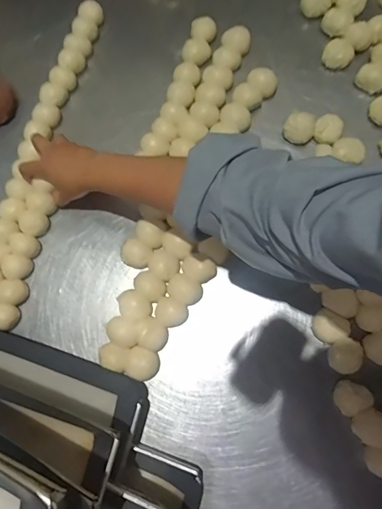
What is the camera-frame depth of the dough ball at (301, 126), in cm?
55.8
